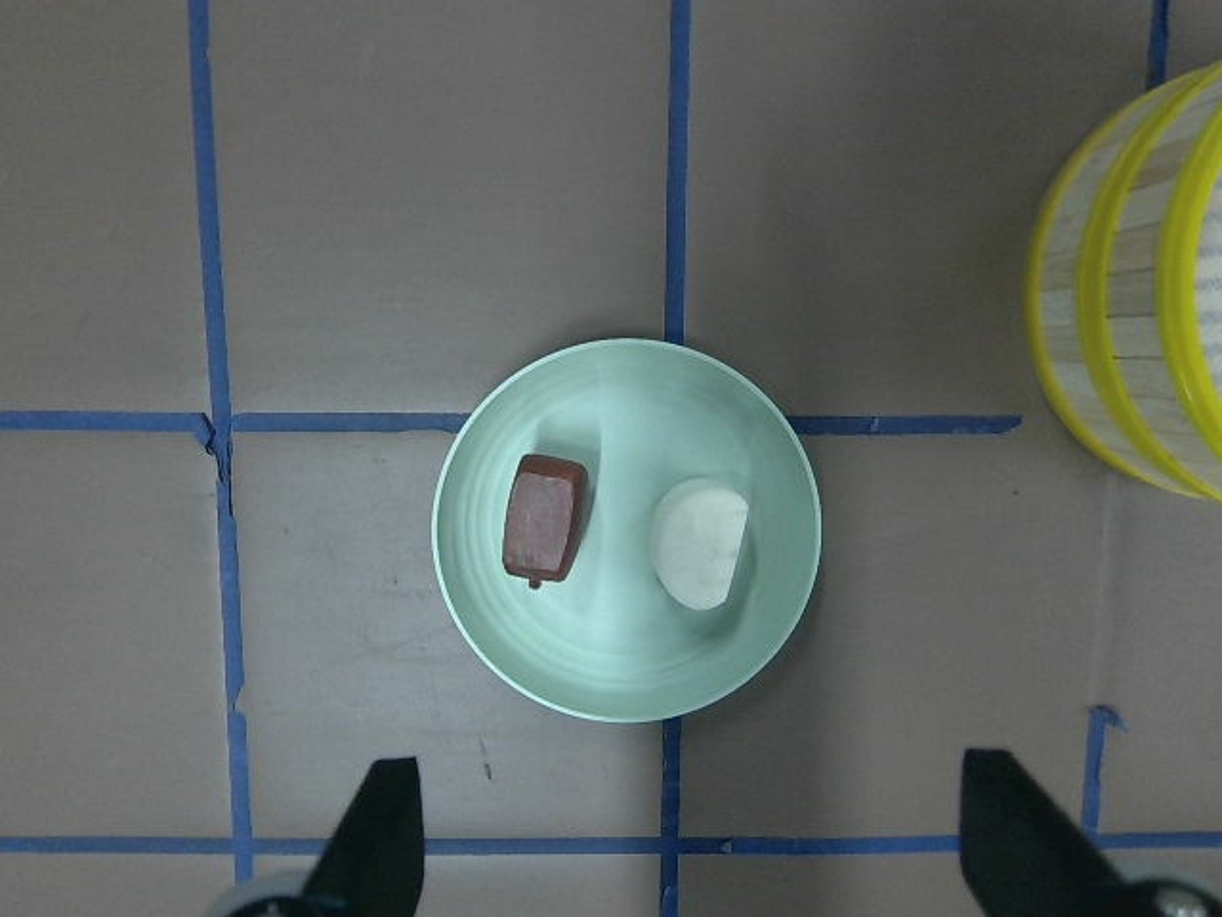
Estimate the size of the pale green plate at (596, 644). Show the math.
Physical span ≈ 19.7 cm
Opposite edges: (434, 531), (820, 531)
Span in pixels = 820 − 434 = 386 px
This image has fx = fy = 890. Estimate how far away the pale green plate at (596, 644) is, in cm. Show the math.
Depth = focal length × physical span ÷ span in pixels = 890 × 19.7 ÷ 386 = 45.4 cm
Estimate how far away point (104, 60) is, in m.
0.440
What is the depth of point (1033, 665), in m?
0.492
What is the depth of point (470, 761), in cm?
49.4
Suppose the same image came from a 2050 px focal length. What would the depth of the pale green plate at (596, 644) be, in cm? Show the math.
Depth = focal length × physical span ÷ span in pixels = 2050 × 19.7 ÷ 386 = 104.6 cm
